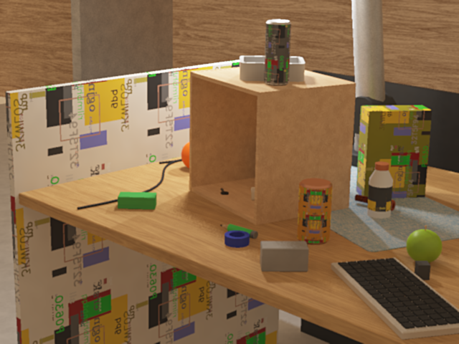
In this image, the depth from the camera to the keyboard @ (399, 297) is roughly 5.0 feet.
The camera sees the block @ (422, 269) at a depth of 5.3 feet.
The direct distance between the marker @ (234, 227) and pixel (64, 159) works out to 1.8 feet.
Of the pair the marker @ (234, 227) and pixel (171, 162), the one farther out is pixel (171, 162).
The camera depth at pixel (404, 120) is 6.8 feet.
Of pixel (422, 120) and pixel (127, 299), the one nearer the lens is pixel (422, 120).
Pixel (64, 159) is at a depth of 7.1 feet.
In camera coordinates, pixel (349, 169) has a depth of 6.6 feet.
